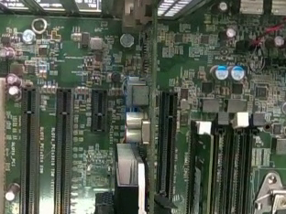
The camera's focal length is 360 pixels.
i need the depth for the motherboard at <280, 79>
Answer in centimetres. 22.6 centimetres
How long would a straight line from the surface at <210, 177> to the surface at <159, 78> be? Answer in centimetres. 6.9 centimetres
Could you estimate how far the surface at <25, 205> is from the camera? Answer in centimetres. 21.5 centimetres
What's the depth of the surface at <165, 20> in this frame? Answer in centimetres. 21.7 centimetres
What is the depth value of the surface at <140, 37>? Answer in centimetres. 21.6 centimetres
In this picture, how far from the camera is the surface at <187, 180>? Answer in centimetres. 22.6 centimetres
